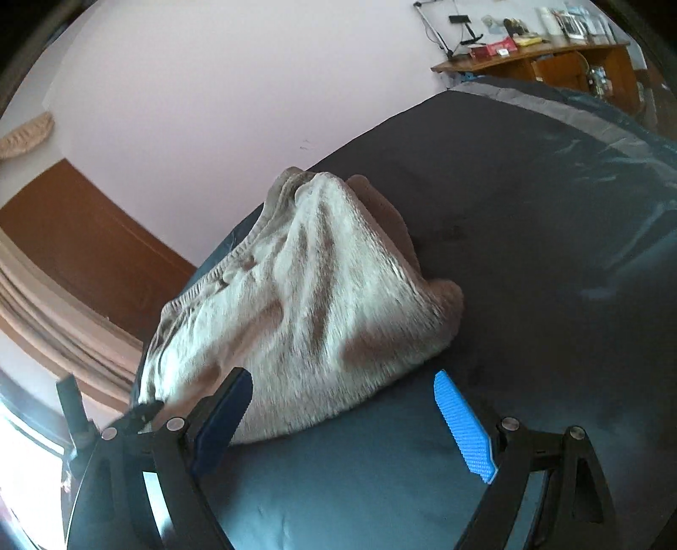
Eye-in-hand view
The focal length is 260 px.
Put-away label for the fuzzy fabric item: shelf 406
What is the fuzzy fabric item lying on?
A black-covered surface
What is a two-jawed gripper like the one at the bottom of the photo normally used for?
Grasping and holding objects
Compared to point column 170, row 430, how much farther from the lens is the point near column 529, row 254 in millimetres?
roughly 68 millimeters
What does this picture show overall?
A crumpled, fuzzy greyish-beige cloth item lies on a black-covered surface in front of two gripper jaws, with a cluttered wooden desk in the background.
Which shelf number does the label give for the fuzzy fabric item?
The label gives shelf 406.
